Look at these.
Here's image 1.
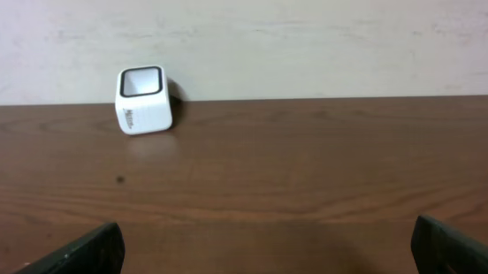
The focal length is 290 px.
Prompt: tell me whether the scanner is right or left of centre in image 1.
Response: left

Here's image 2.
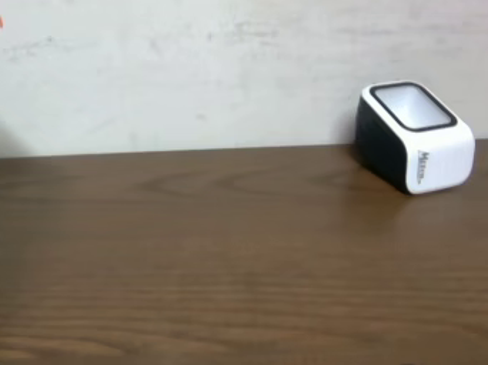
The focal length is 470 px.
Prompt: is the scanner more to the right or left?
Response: right

